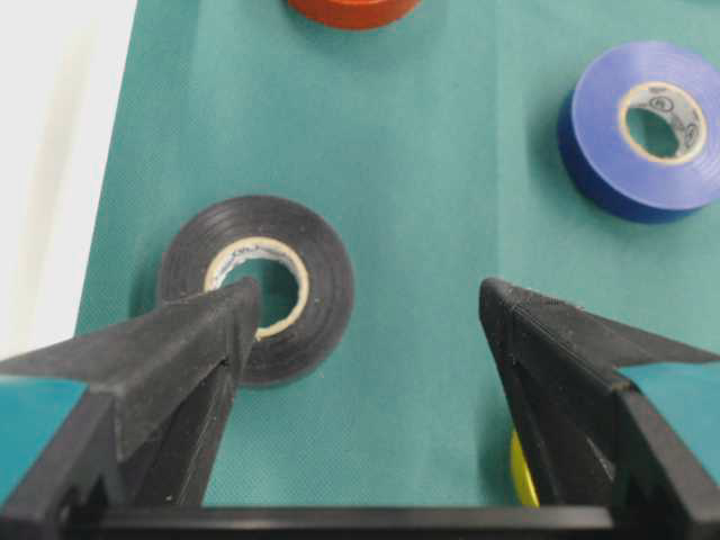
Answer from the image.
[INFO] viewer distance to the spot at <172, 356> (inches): 4.4
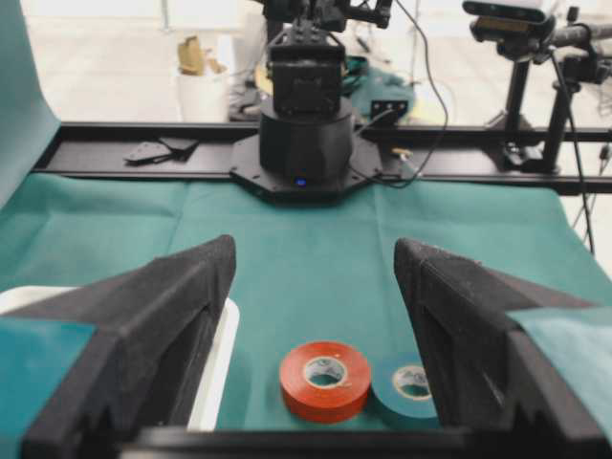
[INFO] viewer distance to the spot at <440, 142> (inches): 38.5
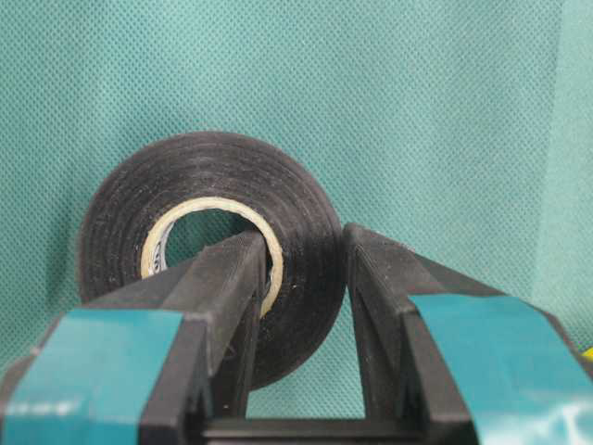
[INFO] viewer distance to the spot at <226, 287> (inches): 4.2
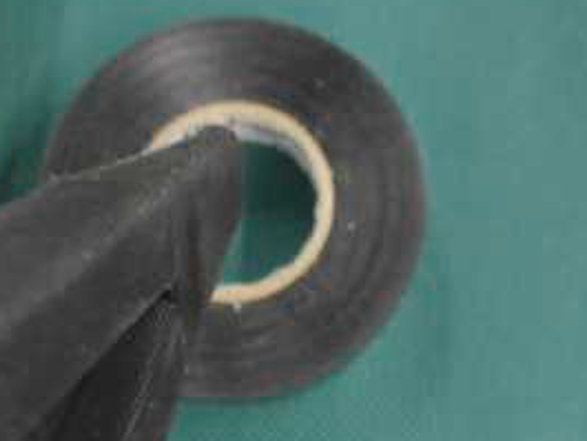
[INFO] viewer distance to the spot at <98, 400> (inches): 5.5
